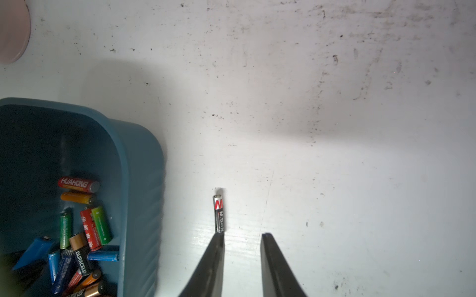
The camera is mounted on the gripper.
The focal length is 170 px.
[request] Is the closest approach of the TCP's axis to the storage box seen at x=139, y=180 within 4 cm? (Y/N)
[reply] N.
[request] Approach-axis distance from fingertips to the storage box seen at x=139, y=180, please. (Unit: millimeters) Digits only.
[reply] 51
